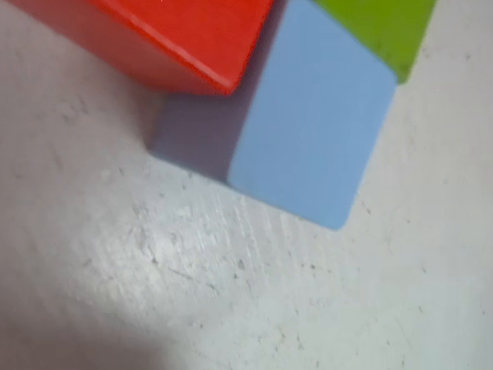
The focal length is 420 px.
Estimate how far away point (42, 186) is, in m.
0.08
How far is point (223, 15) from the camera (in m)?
0.06
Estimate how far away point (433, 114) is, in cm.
13.3
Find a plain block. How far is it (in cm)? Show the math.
Pixel: (284, 140)
Edge pixels: (242, 192), (320, 10)
Span in pixels = √((320 − 242)² + (192 − 10)²) = 198 px
Actual span ≈ 3.0 cm
Depth = focal length × actual span / span in pixels = 420 × 3.0 / 198 = 6.4 cm
